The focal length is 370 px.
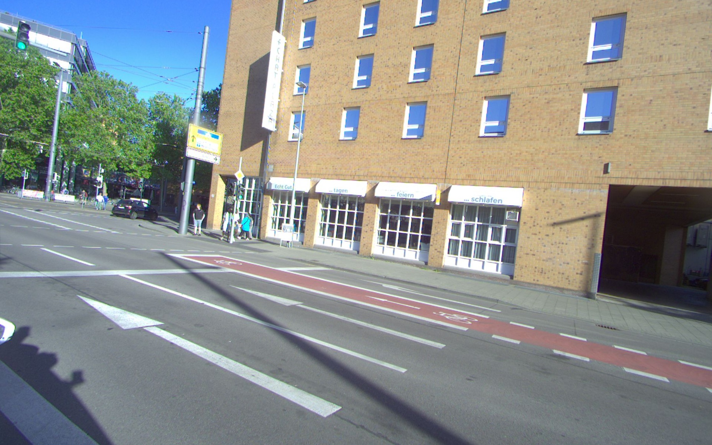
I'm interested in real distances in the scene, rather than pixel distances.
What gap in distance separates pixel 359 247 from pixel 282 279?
1000cm

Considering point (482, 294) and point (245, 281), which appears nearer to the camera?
point (245, 281)

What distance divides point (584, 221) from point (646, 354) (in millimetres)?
8427

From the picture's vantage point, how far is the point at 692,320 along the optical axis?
11.9 metres

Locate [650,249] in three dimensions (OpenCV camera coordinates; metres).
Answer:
(20.96, 1.13, 26.14)

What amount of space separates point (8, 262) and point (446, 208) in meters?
15.0

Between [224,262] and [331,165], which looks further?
[331,165]

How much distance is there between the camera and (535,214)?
1528 cm

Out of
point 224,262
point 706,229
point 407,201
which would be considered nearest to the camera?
point 224,262

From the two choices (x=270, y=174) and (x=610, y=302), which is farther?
(x=270, y=174)

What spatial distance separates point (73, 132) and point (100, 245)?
172 ft

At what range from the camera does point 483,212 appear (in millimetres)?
16798

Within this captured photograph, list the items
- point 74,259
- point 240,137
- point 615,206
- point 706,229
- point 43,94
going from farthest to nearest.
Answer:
point 43,94 > point 706,229 > point 240,137 > point 615,206 > point 74,259

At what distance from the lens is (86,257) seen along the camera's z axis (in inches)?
365

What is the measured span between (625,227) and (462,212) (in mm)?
17899

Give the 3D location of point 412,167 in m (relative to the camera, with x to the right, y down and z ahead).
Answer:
(2.72, -3.15, 18.27)

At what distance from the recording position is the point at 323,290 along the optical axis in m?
9.21

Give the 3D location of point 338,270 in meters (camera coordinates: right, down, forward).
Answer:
(-0.78, 1.45, 14.50)

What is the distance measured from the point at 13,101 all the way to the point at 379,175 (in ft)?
171

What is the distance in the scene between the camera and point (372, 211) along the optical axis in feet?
63.3

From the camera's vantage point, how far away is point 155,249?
523 inches

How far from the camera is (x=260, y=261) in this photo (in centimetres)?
1393

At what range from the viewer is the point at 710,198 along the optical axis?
14914 millimetres
